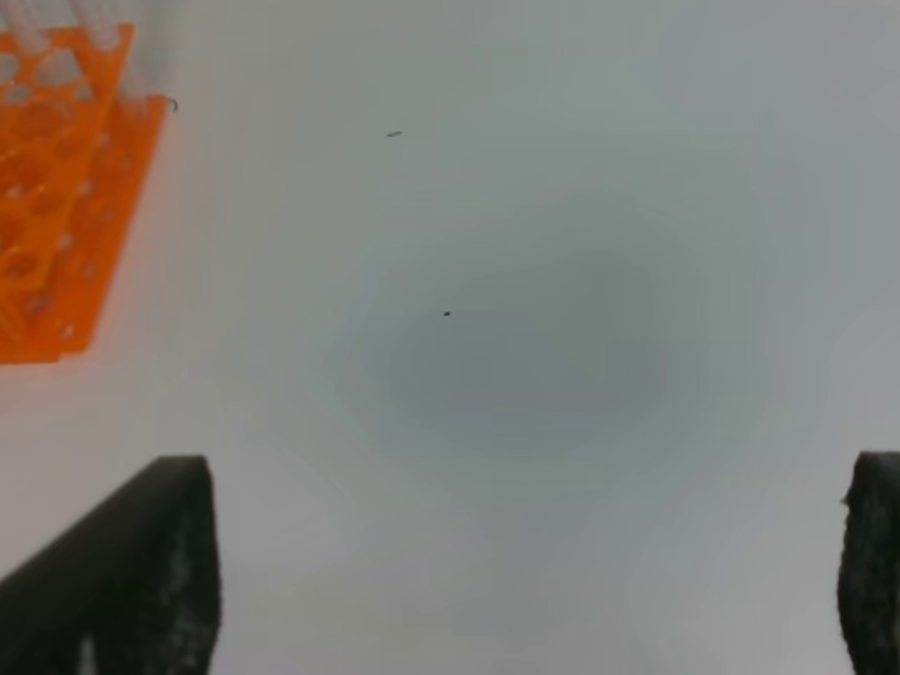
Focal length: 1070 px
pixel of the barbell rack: No barbell rack in view.
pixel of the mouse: Can't see any mouse.
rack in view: True.
